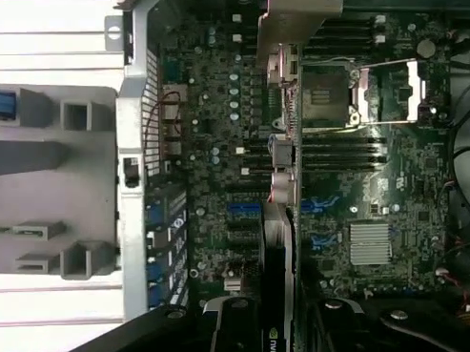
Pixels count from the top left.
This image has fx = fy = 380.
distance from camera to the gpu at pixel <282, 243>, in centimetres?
14.0 centimetres
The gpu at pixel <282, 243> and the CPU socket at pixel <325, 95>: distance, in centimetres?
28.4 centimetres
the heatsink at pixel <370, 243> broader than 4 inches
No
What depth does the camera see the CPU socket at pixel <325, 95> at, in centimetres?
39.9 centimetres
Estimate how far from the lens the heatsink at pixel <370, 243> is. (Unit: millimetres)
404 millimetres
